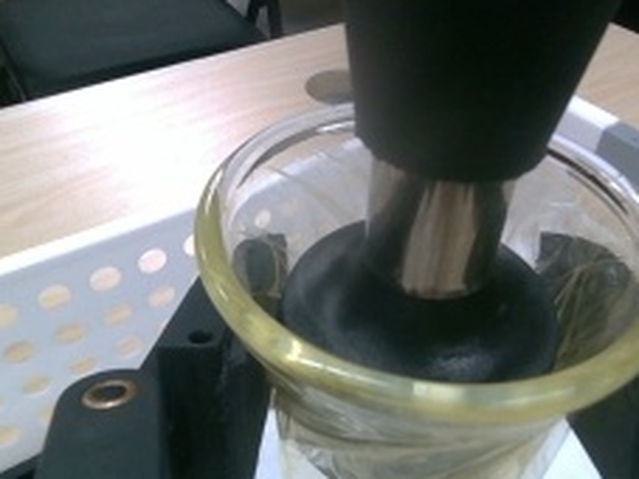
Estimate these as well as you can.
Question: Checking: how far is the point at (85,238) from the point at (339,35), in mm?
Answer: Roughly 333 millimetres in a straight line.

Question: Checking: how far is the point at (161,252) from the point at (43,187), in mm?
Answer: Roughly 162 millimetres in a straight line.

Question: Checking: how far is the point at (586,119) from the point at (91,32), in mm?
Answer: Roughly 896 millimetres in a straight line.

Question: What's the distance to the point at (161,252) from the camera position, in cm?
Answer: Looks like 18.4 centimetres.

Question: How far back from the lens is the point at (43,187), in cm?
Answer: Around 31.4 centimetres.

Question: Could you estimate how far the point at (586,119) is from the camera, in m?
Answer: Its depth is about 0.223 metres.

